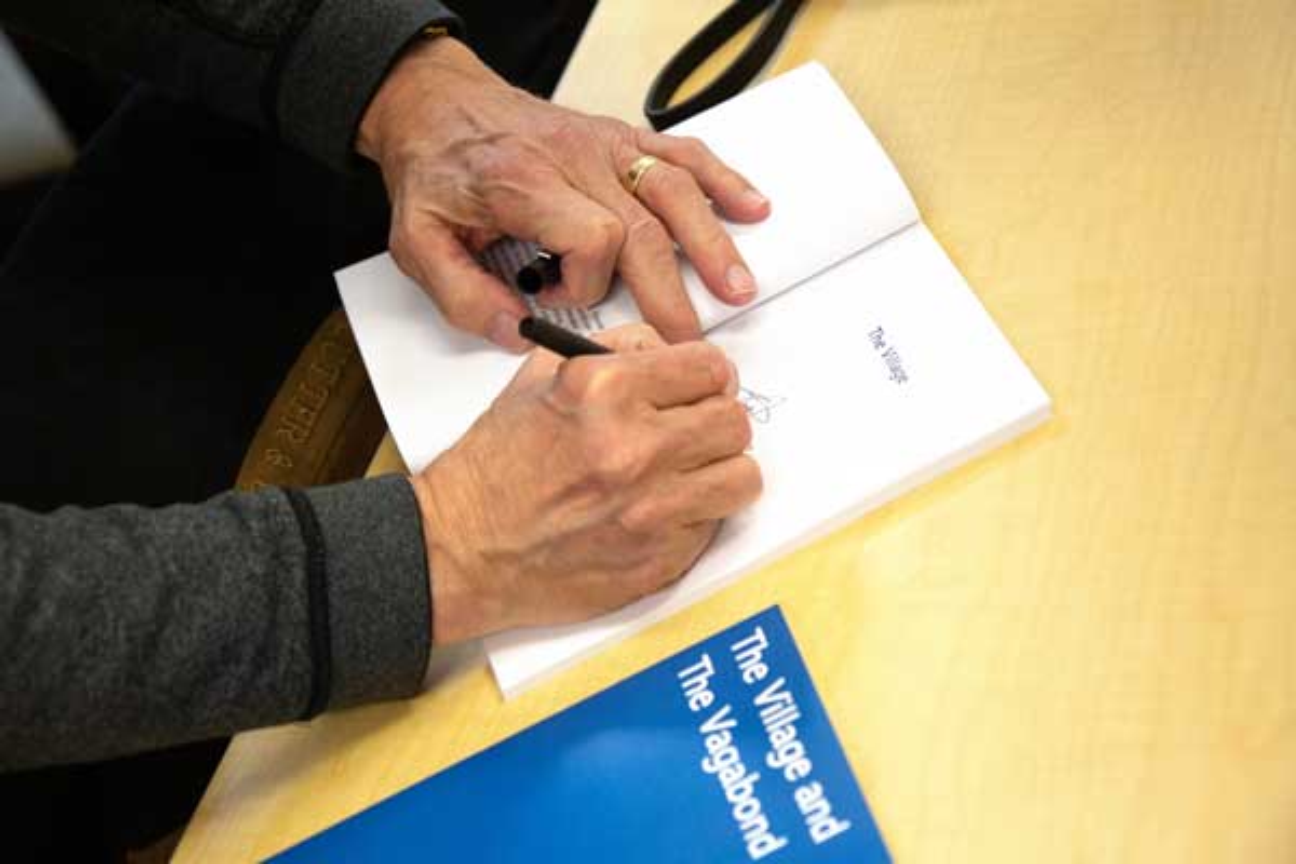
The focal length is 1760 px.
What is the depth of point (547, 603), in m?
0.637
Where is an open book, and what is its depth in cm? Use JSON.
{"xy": [798, 355], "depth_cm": 66.8}
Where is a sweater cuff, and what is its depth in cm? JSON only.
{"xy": [374, 588], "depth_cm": 62.3}
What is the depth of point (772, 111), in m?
0.725
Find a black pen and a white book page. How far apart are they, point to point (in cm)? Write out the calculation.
Black pen: pixel (558, 338), depth ≈ 65.3 cm
White book page: pixel (778, 253), depth ≈ 68.4 cm
Offset in the image plane ≈ 9.1 cm
Depth offset = 68.4 − 65.3 = 3.1 cm
Total distance = √(offset in the image plane² + depth offset²) = √(9.1² + 3.1²) = 9.6 cm
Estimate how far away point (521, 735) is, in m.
0.618
